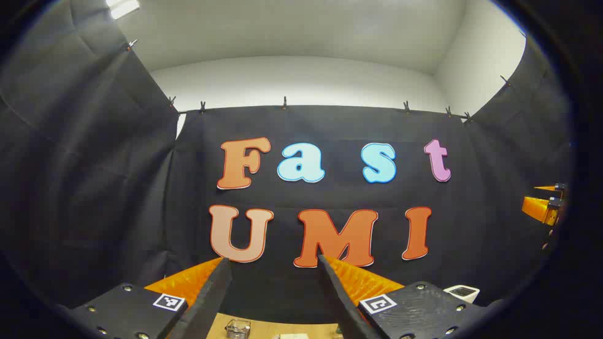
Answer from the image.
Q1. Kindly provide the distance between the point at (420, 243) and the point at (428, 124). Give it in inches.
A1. 30.8 inches

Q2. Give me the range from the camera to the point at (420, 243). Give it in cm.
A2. 70.5 centimetres

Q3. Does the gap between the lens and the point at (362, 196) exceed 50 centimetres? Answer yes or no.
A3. Yes

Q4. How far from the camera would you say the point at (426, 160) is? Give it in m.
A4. 0.900 metres

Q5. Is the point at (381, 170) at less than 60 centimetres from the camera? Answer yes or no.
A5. No

